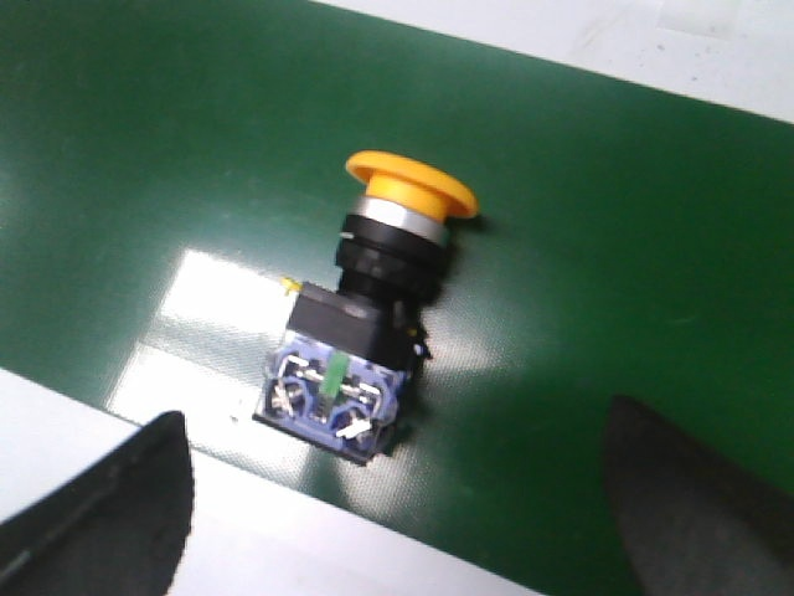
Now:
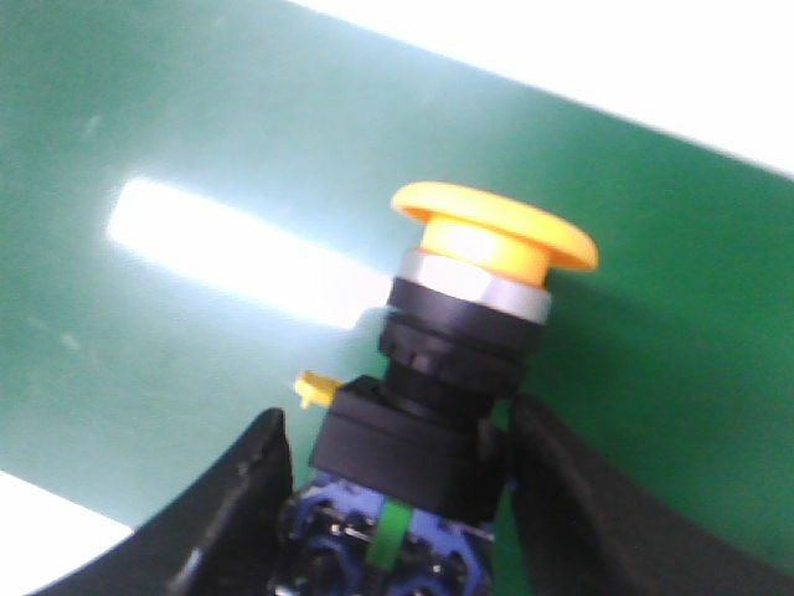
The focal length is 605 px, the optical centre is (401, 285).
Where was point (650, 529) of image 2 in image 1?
on the gripper
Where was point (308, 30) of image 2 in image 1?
[423, 30]
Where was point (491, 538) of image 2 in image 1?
on the gripper
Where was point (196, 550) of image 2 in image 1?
on the gripper
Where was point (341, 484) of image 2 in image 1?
moved
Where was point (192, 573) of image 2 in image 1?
on the gripper
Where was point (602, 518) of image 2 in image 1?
on the gripper
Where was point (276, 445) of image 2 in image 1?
on the gripper
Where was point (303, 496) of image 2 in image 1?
on the gripper
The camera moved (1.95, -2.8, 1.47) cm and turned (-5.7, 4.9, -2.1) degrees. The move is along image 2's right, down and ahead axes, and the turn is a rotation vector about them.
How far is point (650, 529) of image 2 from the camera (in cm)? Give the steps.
Match in image 1: it moves with the camera, so can't triangulate
Depth by eye ≈ 7.3 cm
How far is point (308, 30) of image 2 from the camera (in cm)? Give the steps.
Match in image 1: (423, 30)
Lens distortion: small
Without the rotation = (423, 30) rotated by (5.7, -4.9, 2.1) degrees = (382, -44)
Disparity in x = 382 - 308 = 74 px
Pixels from centre = 382 - 401 = -19 px
Depth = (focal length * move right - pixels from centre * move ahead) / disparity = (605 * 1.95 - (-19) * 1.47) / 74 = (1179.75 - (-27.93)) / 74 = 1207.68 / 74 = 16.3 cm
